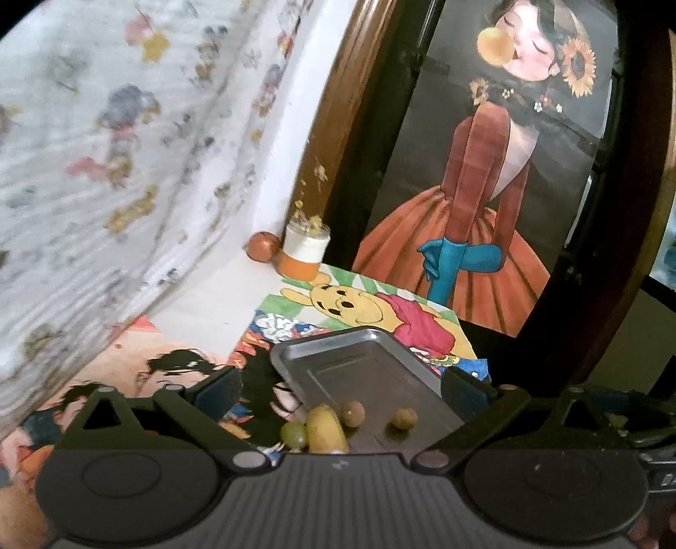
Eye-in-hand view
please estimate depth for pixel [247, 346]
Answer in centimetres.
38.0 cm
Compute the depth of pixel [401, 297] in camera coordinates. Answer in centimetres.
66.2 cm
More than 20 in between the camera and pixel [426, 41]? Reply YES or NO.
YES
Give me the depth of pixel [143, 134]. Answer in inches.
7.8 in
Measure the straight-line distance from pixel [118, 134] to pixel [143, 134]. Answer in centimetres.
3.1 cm
